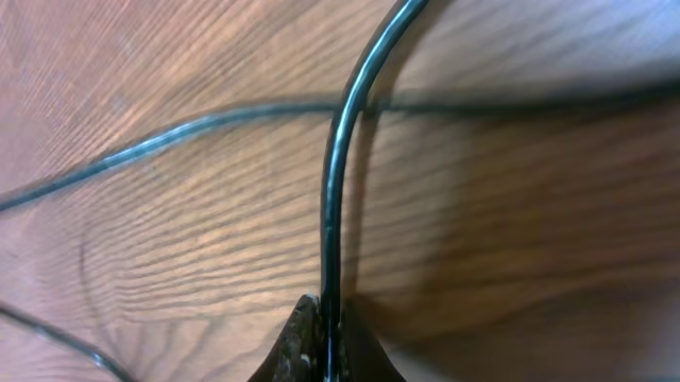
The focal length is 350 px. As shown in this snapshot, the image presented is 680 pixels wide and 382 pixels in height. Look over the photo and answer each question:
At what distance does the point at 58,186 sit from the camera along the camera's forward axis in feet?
0.686

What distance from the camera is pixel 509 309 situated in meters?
0.076

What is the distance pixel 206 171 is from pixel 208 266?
0.038 metres

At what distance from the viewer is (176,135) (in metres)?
0.134

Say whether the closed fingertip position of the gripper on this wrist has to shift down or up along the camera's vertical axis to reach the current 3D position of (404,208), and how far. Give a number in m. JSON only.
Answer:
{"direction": "up", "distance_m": 0.030}

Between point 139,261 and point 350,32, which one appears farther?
point 139,261

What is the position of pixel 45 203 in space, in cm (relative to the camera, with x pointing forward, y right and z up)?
(22.7, -19.4, -0.9)

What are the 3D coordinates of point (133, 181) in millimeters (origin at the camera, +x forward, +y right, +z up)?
(158, -94, 3)

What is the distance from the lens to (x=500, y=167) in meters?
0.073

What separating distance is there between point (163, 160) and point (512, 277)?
5.22 inches

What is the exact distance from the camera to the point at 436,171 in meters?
0.080

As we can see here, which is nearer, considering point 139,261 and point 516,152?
point 516,152

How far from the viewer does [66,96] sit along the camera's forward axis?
0.185 m

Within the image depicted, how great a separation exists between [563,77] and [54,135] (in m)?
0.251

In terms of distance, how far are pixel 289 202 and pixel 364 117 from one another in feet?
0.118

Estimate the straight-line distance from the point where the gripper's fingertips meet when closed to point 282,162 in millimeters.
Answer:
47

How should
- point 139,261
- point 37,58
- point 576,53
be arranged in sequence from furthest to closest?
point 37,58, point 139,261, point 576,53

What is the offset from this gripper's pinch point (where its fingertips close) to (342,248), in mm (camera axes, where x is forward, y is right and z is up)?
(3, 2, 18)

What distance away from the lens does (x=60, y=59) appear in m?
0.182

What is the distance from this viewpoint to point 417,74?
79 mm

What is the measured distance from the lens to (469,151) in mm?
76

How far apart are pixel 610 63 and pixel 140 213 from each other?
173mm

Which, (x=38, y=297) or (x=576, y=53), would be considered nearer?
(x=576, y=53)

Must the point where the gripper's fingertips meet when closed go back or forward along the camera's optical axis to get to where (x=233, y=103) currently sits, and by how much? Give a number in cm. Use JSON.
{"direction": "forward", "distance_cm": 1.9}

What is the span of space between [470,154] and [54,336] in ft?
1.068

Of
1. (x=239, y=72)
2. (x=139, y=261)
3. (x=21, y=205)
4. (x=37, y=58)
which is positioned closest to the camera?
(x=239, y=72)

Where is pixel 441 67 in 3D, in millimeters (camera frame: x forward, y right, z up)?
(76, 23, 27)
